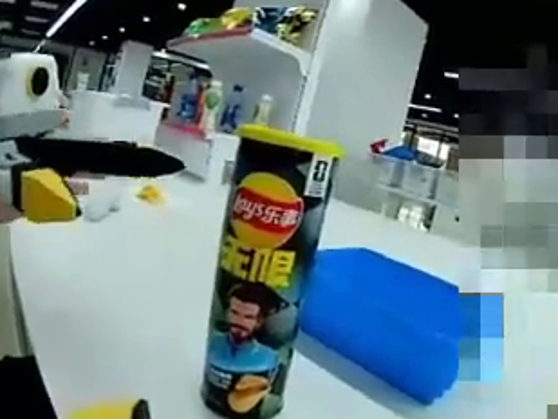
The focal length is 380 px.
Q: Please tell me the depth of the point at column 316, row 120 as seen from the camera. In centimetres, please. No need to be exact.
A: About 308 centimetres.
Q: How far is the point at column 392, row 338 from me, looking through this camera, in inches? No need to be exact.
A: About 13 inches.
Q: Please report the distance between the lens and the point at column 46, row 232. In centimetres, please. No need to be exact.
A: About 54 centimetres.
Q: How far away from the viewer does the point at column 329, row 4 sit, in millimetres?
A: About 1351 millimetres.
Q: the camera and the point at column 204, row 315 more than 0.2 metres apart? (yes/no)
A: Yes.
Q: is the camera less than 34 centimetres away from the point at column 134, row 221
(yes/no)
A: No.
